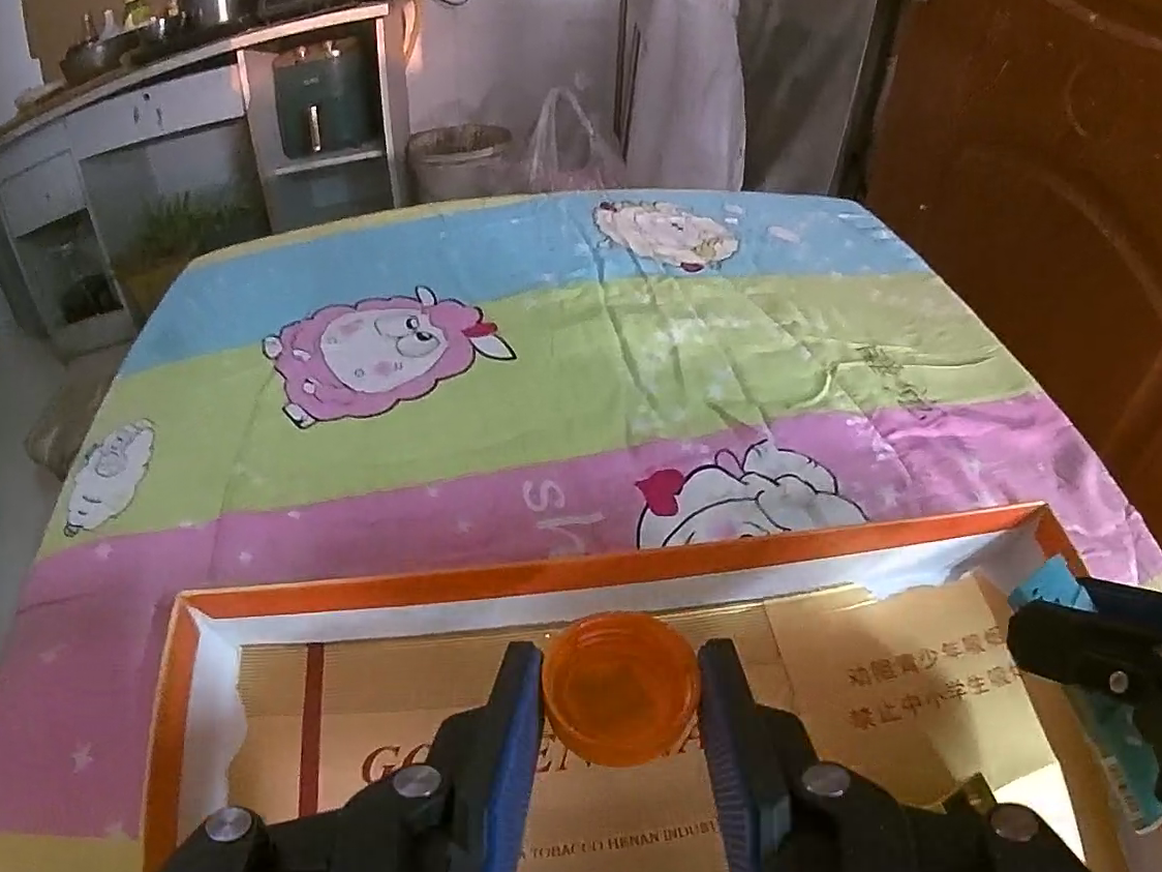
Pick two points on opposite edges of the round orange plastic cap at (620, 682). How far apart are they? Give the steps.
True span ≈ 3.0 cm
Endpoints: (620, 612), (620, 768)
Apparent span = 768 - 612 = 156 px
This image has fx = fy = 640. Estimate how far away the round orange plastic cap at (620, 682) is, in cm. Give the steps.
Depth = focal length × true span / apparent span = 640 × 3.0 / 156 = 12.3 cm
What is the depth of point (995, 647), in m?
0.192
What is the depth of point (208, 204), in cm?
127.9
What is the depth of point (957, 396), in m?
0.295
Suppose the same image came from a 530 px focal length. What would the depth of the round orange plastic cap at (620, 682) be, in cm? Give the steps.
Depth = focal length × true span / apparent span = 530 × 3.0 / 156 = 10.2 cm
